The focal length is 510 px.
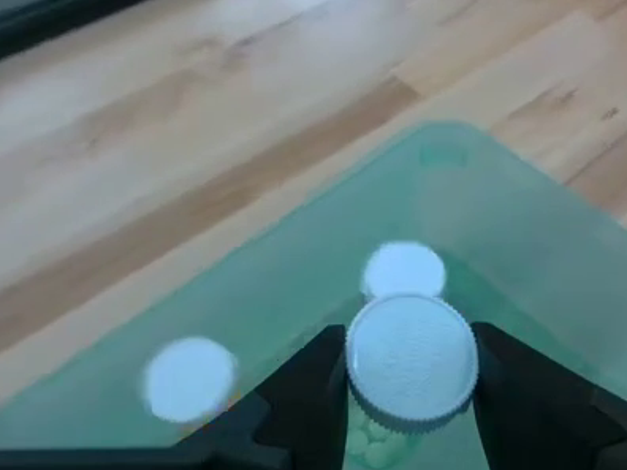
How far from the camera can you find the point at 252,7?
1.313 ft

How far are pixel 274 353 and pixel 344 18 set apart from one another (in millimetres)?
264

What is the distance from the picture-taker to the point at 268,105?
1.084 feet

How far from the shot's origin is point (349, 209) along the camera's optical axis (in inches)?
10.74

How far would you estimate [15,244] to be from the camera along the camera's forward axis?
0.935ft

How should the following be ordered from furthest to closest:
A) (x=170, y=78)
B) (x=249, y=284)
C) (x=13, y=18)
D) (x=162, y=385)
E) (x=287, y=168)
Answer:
(x=13, y=18) → (x=170, y=78) → (x=287, y=168) → (x=249, y=284) → (x=162, y=385)

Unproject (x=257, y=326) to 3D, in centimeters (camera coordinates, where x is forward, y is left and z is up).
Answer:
(23.7, 2.5, -4.2)

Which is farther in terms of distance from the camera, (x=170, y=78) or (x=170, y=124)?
(x=170, y=78)

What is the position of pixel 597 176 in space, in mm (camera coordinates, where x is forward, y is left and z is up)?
(267, -155, 32)

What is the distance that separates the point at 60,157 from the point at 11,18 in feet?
0.469

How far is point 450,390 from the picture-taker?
0.094m

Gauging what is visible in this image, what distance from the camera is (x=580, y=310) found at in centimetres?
22.2

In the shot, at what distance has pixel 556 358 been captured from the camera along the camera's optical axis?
21.0 cm

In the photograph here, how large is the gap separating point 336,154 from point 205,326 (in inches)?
4.86

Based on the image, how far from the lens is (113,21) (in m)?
0.406

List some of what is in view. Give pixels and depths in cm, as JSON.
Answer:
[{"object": "white-capped medicine bottle", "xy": [412, 356], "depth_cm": 9.8}]

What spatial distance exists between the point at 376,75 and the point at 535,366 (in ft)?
0.944

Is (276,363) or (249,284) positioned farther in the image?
(249,284)
